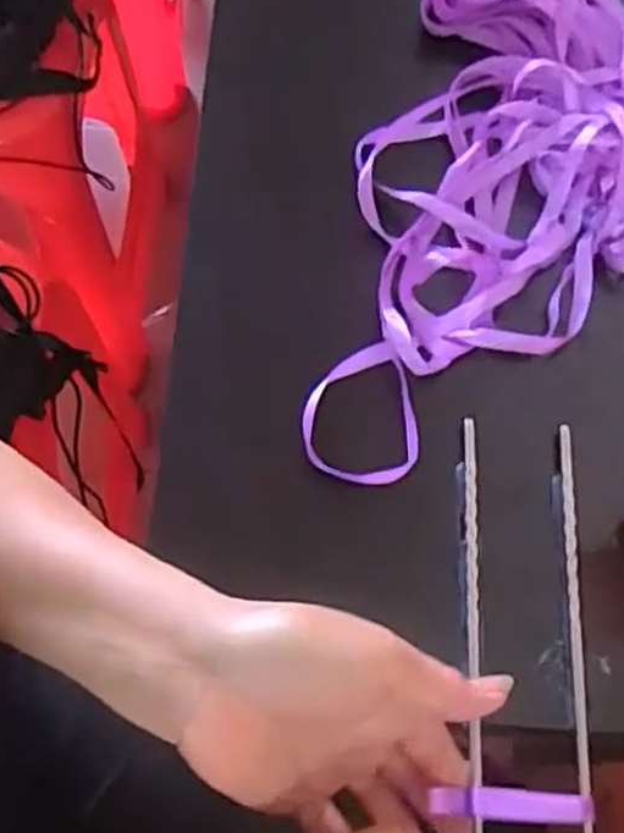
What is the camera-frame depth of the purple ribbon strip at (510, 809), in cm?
36.7
